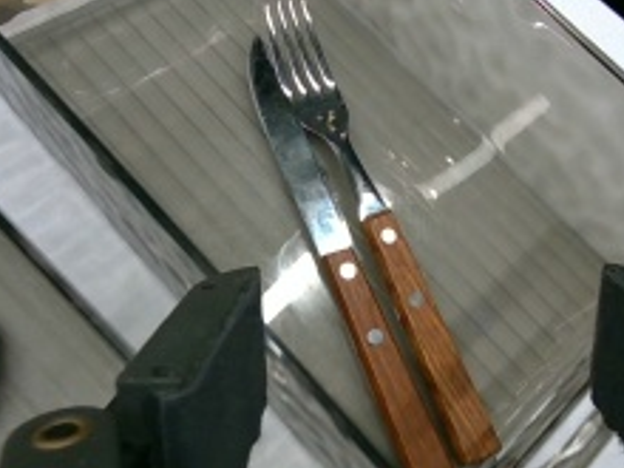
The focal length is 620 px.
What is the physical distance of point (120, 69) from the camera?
0.274m

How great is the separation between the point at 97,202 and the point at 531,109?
0.174 m

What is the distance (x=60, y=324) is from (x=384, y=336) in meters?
0.113

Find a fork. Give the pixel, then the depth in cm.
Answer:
(330,112), 27.1 cm

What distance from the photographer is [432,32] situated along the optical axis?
26.9cm

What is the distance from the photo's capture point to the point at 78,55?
0.275 metres

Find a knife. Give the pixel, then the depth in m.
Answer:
(299, 182), 0.255 m

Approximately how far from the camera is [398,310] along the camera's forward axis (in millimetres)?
229

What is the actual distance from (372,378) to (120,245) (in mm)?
106

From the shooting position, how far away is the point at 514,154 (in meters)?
0.268

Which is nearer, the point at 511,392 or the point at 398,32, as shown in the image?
the point at 511,392

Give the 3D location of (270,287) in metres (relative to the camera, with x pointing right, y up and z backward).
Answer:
(-0.015, -0.021, -0.238)

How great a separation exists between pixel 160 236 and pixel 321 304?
81 mm

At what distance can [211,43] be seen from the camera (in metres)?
0.285

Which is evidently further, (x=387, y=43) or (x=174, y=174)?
(x=387, y=43)

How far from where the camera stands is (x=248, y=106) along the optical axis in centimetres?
27.3

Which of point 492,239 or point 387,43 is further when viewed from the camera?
point 387,43

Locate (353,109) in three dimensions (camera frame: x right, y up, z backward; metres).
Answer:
(0.019, 0.056, -0.278)

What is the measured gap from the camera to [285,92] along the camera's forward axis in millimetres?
273
